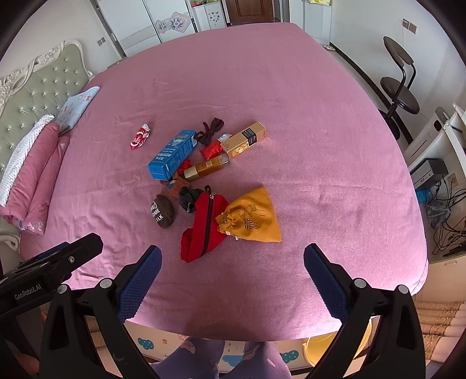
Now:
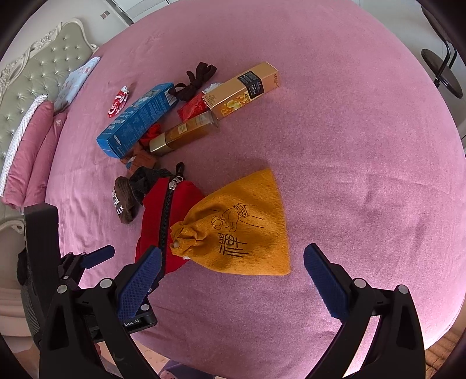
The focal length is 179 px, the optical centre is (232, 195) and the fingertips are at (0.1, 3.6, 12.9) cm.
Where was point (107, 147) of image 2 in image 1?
[160, 171]
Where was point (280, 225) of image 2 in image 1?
[273, 214]
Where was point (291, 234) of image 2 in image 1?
[279, 220]
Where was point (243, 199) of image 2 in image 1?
[253, 201]
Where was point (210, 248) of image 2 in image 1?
[240, 225]
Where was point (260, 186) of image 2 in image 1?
[260, 195]
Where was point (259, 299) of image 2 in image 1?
[266, 260]
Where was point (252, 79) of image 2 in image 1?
[251, 134]
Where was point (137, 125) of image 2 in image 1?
[177, 159]
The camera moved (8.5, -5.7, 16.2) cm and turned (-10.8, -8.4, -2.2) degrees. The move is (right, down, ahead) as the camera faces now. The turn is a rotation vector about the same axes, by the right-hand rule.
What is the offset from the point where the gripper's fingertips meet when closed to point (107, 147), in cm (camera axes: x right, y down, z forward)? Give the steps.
Same point in image 1: (160, 171)
Lens distortion: too large to triangulate
Depth by eye ≈ 21.6 cm
Right of the camera ≈ -19.0 cm
Down from the camera ≈ -7.3 cm
From the fingertips = (right, down, depth) - fingertips = (-19.0, -7.3, 21.6) - (0.1, 3.6, 12.9) = (-19.1, -10.9, 8.7) cm
Between the fingers? no
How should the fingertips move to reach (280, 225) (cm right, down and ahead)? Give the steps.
Same point in image 1: (273, 214)
Lens distortion: small
Without the rotation = (273, 214) rotated by (10.8, 8.4, 2.2) degrees = (302, 182)
Shift in y = 182 - 225 = -43 px
Pixels from centre = 182 - 195 = -13 px
Depth = (focal length · move down - pixels from centre · move ahead) / shift = (179 · (-5.7) - (-13) · 16.2) / (-43) = (-1020.3 - (-210.6)) / (-43) = -809.7 / (-43) = 18.8 cm
Right of the camera ≈ 5.3 cm
Down from the camera ≈ 3.2 cm
From the fingertips = (right, down, depth) - fingertips = (5.3, 3.2, 18.8) - (0.1, 3.6, 12.9) = (5.2, -0.4, 5.9) cm
Between the fingers? no
